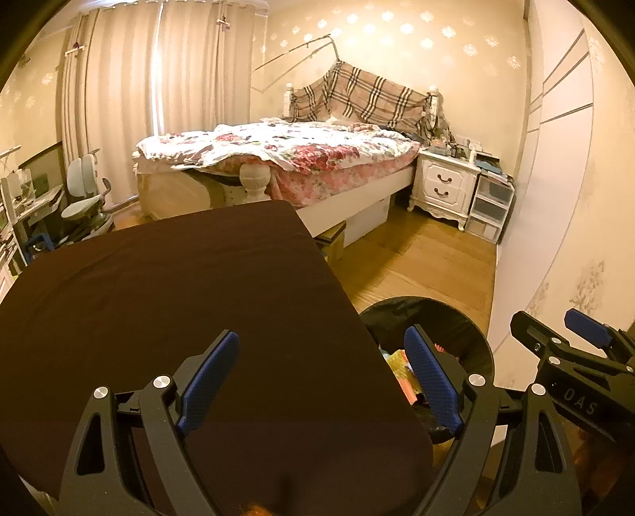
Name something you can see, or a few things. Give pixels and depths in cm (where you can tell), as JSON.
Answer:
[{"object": "dark tablecloth", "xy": [158, 302], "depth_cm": 24.3}, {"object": "office chair", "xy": [85, 199]}, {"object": "bin", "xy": [464, 330], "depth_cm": 39.4}]

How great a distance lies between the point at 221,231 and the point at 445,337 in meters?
0.458

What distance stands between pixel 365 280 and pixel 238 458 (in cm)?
111.7

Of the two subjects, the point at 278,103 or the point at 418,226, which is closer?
the point at 418,226

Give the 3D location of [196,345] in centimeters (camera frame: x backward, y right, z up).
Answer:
(-20.2, -11.6, -7.5)

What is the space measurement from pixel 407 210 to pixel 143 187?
227.3 cm

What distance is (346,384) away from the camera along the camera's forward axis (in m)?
0.181

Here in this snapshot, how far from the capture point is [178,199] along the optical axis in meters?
1.118

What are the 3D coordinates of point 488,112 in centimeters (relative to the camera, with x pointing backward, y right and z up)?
(-140.8, 148.9, 135.4)

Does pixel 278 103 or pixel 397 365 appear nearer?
pixel 397 365

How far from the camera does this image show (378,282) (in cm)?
119.4

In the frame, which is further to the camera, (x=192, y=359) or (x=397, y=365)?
(x=397, y=365)

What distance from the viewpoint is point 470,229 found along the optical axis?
170.2cm

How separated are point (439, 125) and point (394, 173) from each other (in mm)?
896

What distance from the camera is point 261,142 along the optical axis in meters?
0.813

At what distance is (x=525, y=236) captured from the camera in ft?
2.762

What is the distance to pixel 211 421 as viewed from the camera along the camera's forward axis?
146 millimetres

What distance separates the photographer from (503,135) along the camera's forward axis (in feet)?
4.663
